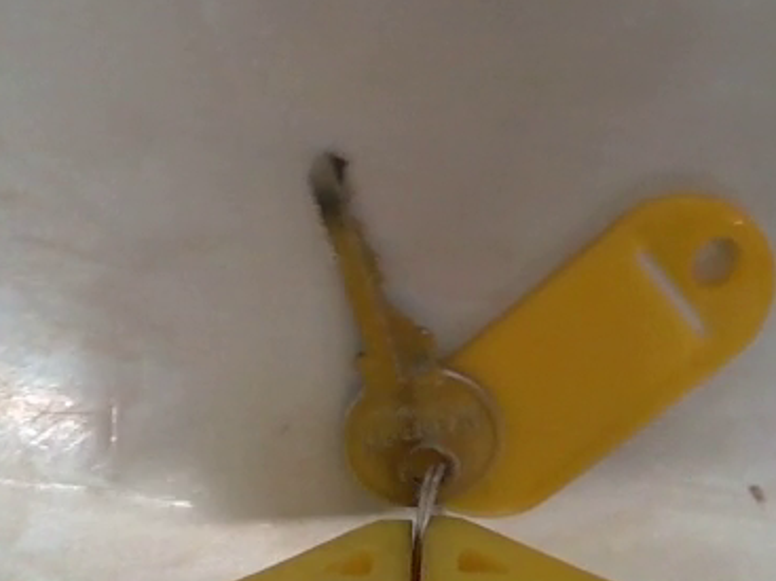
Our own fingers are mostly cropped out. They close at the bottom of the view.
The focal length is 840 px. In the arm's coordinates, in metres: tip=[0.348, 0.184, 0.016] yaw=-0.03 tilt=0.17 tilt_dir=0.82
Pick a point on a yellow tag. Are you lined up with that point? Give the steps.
Yellow tag: at (669, 294)
Spot straight below the gripper: (410, 518)
Offset right in the picture ≈ 0.029 m
Offset up in the picture ≈ 0.027 m
Picture right, in the arm's axes = (cos(yaw), sin(yaw)) = (cos(-0.03), sin(-0.03)) = (1.000, -0.030)
Picture up, in the arm's axes = (-sin(yaw), cos(yaw)) = (0.030, 1.000)
Move = offset right · picture right + offset up · picture up = 0.029 · (1.000, -0.030) + 0.027 · (0.030, 1.000) = (0.030, 0.026) m
Target = tip + move = (0.348, 0.184) + (0.030, 0.026) = (0.378, 0.210) m
Length of the move = √(0.030² + 0.026²) = 0.040 m
Lined up (within 0.02 m)? 0.040 ≥ 0.02, so no
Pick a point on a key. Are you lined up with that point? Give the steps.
Key: at (419, 415)
Spot straight below the gripper: (410, 518)
Offset right in the picture ≈ 0.001 m
Offset up in the picture ≈ 0.014 m
Picture right, in the arm's axes = (cos(yaw), sin(yaw)) = (cos(-0.03), sin(-0.03)) = (1.000, -0.030)
Picture up, in the arm's axes = (-sin(yaw), cos(yaw)) = (0.030, 1.000)
Move = offset right · picture right + offset up · picture up = 0.001 · (1.000, -0.030) + 0.014 · (0.030, 1.000) = (0.001, 0.014) m
Target = tip + move = (0.348, 0.184) + (0.001, 0.014) = (0.349, 0.198) m
Length of the move = √(0.001² + 0.014²) = 0.014 m
Lined up (within 0.02 m)? 0.014 < 0.02, so yes
